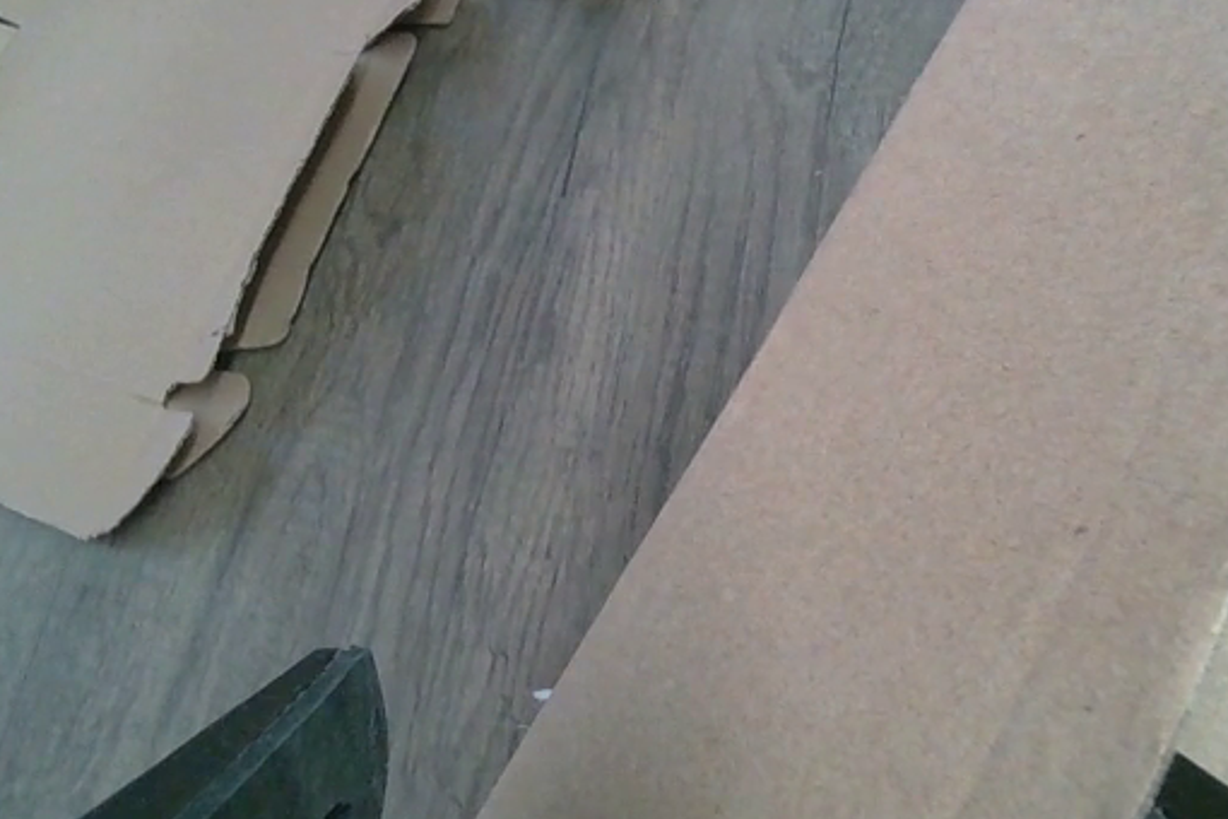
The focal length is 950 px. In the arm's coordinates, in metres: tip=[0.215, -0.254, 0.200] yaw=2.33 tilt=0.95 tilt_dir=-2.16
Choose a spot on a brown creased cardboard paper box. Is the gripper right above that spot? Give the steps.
Brown creased cardboard paper box: at (884, 675)
Where the gripper would land: (668, 703)
Offset right in the image ≈ 0.023 m
Offset up in the image ≈ 0.001 m
Image right, in the arm's axes = (cos(yaw), sin(yaw)) = (cos(2.33), sin(2.33)) = (-0.688, 0.725)
Image up, in the arm's axes = (-sin(yaw), cos(yaw)) = (-0.725, -0.688)
Move = offset right × image right + offset up × image up = 0.023 × (-0.688, 0.725) + 0.001 × (-0.725, -0.688) = (-0.017, 0.016) m
New position = tip + move = (0.215, -0.254) + (-0.017, 0.016) = (0.198, -0.238) m
Distance to move = √((-0.017)² + 0.016²) = 0.023 m
Lined up (within 0.02 m)? 0.023 ≥ 0.02, so no
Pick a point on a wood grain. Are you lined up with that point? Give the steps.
Wood grain: at (612, 169)
Where the gripper would land: (668, 703)
Offset right in the image ≈ -0.077 m
Offset up in the image ≈ 0.228 m
Image right, in the arm's axes = (cos(yaw), sin(yaw)) = (cos(2.33), sin(2.33)) = (-0.688, 0.725)
Image up, in the arm's axes = (-sin(yaw), cos(yaw)) = (-0.725, -0.688)
Move = offset right × image right + offset up × image up = -0.077 × (-0.688, 0.725) + 0.228 × (-0.725, -0.688) = (-0.112, -0.213) m
New position = tip + move = (0.215, -0.254) + (-0.112, -0.213) = (0.103, -0.467) m
Distance to move = √((-0.112)² + (-0.213)²) = 0.241 m
Lined up (within 0.02 m)? 0.241 ≥ 0.02, so no
